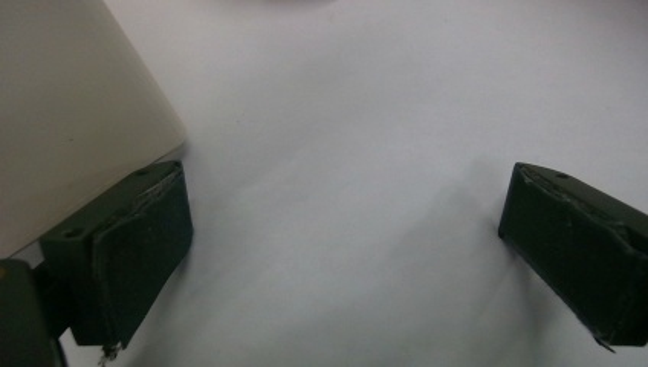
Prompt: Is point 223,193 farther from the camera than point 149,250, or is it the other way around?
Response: point 223,193

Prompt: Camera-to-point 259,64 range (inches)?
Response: 5

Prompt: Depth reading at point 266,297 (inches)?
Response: 4

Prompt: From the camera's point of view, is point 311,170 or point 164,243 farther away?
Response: point 311,170

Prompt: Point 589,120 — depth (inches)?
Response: 5

